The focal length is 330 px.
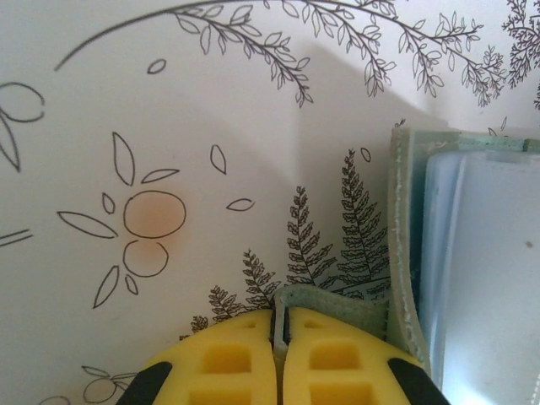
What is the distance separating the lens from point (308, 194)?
8.7 centimetres

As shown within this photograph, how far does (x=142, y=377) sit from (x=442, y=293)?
6.7cm

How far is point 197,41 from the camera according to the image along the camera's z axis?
0.065 meters

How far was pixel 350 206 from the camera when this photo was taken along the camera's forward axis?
0.312 ft

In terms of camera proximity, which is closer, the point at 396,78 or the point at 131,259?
the point at 131,259

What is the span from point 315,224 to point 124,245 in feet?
0.159

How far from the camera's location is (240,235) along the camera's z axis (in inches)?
3.19

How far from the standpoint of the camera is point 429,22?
9.1 centimetres

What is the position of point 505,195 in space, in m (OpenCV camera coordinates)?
(0.048, -0.002, 0.066)

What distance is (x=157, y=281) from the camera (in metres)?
0.074

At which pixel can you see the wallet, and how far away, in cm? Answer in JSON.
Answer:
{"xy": [472, 253], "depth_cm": 7.2}

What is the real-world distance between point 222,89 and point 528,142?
0.407 ft

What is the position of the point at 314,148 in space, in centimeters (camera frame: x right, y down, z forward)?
(1.1, -1.4, 8.4)

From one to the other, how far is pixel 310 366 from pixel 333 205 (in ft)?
0.146

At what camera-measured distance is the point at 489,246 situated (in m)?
0.070

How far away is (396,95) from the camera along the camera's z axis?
9.2 centimetres

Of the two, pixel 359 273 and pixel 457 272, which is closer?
pixel 457 272
